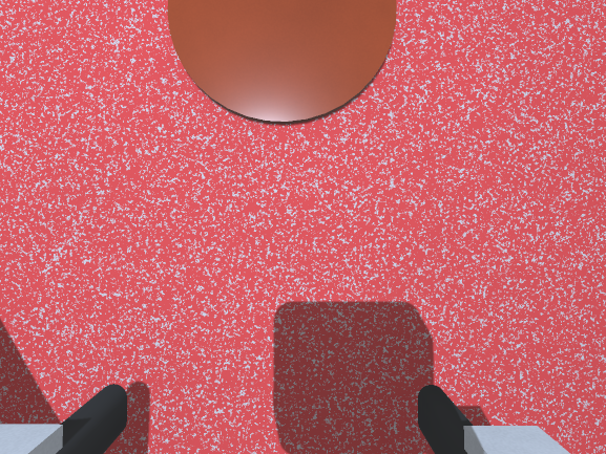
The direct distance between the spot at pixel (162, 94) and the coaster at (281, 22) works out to six centimetres.
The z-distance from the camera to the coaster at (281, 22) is sixteen centimetres.
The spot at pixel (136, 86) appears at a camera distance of sixteen centimetres.
